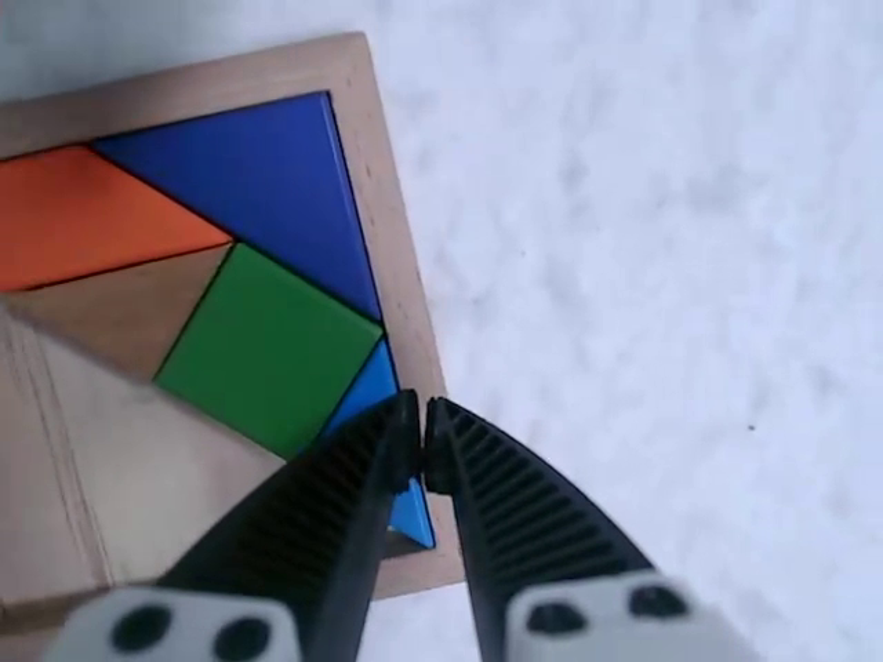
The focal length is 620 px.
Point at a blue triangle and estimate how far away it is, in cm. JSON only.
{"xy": [255, 173], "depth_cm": 13.2}
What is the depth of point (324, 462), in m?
0.110
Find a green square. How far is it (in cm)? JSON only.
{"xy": [268, 346], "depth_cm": 13.7}
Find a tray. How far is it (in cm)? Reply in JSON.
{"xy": [393, 276], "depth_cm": 13.8}
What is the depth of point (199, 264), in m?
0.135
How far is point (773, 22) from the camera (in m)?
0.142
